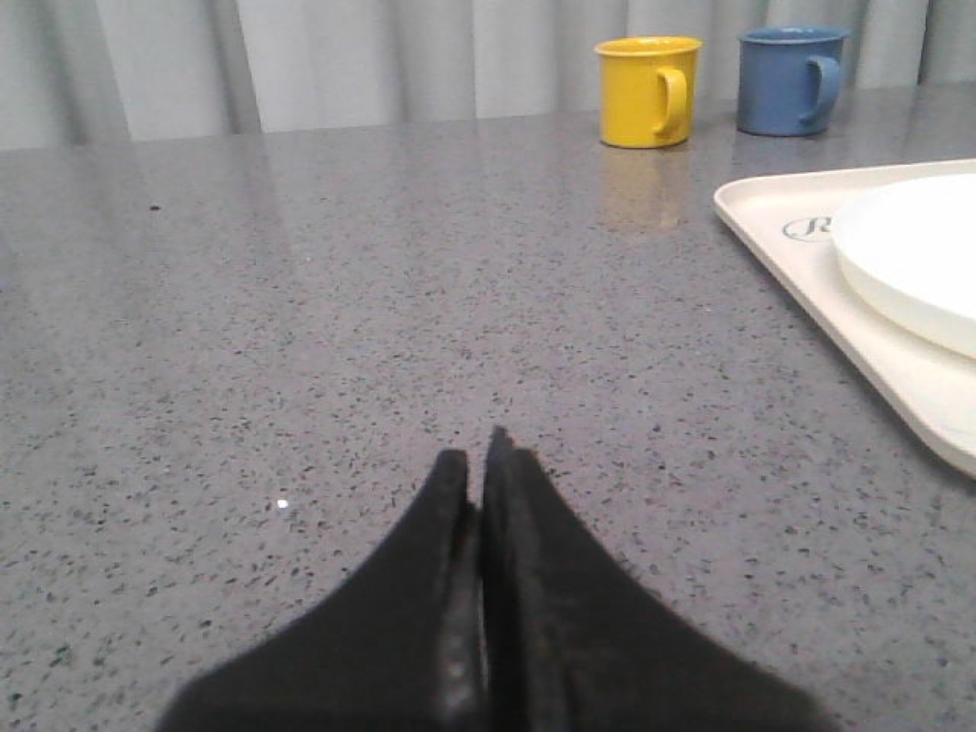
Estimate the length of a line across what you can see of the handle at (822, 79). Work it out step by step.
Real size ≈ 4.2 cm
Endpoints: (817, 119), (825, 57)
Size in pixels = sqrt((825 - 817)^2 + (119 - 57)^2) = 63 px
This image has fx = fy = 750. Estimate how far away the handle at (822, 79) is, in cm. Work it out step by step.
Distance = focal length * real size / size in pixels = 750 * 4.2 / 63 = 50.0 cm
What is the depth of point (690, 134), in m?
0.588
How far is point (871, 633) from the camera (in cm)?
17.1
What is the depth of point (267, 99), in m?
0.683
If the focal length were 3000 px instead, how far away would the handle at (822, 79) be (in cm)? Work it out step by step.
Distance = focal length * real size / size in pixels = 3000 * 4.2 / 63 = 200.0 cm
